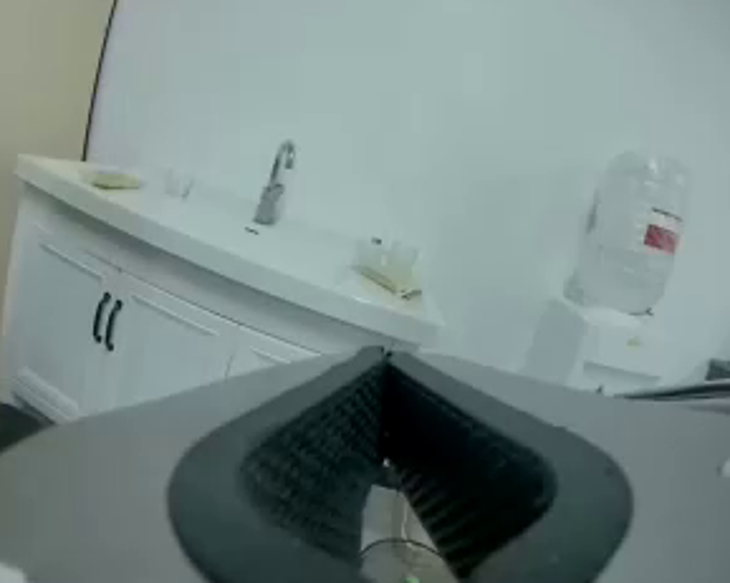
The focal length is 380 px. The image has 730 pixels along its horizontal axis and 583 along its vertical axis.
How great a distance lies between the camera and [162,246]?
68.5 centimetres

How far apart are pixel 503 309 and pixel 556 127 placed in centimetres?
59.6

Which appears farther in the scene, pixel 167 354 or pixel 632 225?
pixel 632 225

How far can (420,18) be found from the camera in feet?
3.15

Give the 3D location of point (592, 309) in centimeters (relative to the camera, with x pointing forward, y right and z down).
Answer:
(96.1, 60.7, 7.6)

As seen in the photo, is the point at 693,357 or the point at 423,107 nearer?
the point at 423,107

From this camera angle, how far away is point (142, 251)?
72.7 centimetres

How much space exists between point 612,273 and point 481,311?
0.40 m

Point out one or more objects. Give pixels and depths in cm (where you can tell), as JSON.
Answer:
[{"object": "white sink cabinet", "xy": [142, 321], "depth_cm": 77.3}, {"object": "water dispenser bottle", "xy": [635, 235]}, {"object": "faucet", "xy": [276, 182], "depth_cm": 104.5}]

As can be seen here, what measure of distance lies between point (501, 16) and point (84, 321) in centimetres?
143.6

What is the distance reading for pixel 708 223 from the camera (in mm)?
1048

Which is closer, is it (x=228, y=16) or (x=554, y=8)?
(x=554, y=8)

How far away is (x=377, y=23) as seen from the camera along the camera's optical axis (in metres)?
0.98

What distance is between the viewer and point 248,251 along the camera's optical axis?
2.625ft

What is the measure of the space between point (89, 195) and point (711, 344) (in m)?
1.92

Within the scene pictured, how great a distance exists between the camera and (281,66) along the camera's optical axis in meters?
1.04

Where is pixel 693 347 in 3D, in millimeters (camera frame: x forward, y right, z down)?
(1151, 1151, 278)

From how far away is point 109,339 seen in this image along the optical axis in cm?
78.8
